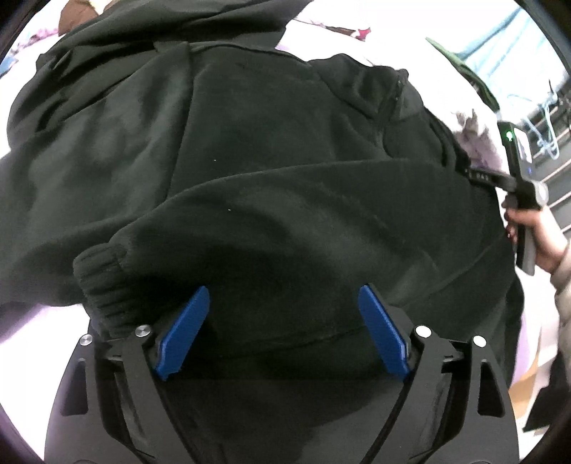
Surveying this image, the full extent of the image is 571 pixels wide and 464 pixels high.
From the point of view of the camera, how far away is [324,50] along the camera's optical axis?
0.348 m

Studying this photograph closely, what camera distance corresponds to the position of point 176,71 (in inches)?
6.10

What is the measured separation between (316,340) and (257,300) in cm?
4.4

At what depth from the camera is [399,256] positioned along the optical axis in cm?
15.4

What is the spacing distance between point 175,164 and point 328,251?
11.7 cm

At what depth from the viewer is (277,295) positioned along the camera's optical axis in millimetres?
123

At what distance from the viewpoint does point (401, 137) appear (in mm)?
233

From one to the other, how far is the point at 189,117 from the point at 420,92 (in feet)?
1.262

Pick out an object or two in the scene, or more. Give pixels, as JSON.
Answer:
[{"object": "black hoodie", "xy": [271, 171]}]

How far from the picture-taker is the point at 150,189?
0.399 ft

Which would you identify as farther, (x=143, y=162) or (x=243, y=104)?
(x=243, y=104)

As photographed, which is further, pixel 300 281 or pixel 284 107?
pixel 284 107

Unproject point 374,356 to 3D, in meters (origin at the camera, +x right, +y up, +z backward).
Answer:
(0.063, -0.083, -0.124)

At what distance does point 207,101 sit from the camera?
15.5cm

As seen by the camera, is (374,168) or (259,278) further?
(374,168)

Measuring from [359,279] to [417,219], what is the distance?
8.3 centimetres

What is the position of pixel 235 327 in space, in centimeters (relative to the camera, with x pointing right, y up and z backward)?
(-2.6, -5.2, -11.3)

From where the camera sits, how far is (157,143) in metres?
0.137
